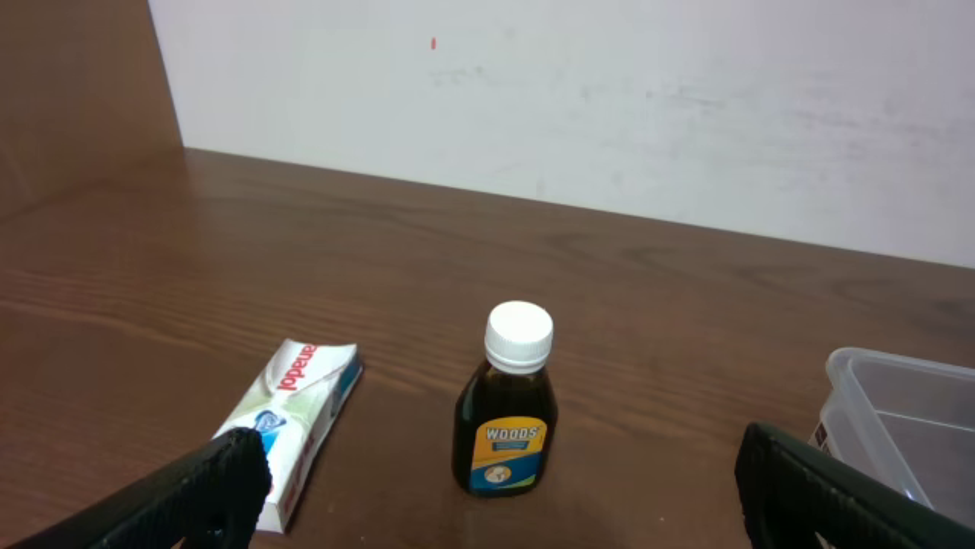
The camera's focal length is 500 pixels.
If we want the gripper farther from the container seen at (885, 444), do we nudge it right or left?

left

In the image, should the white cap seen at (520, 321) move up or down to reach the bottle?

down

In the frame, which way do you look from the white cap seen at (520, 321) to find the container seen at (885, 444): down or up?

down

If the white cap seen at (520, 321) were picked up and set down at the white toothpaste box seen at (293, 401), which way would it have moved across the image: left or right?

left

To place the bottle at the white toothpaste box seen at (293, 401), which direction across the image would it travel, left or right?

left

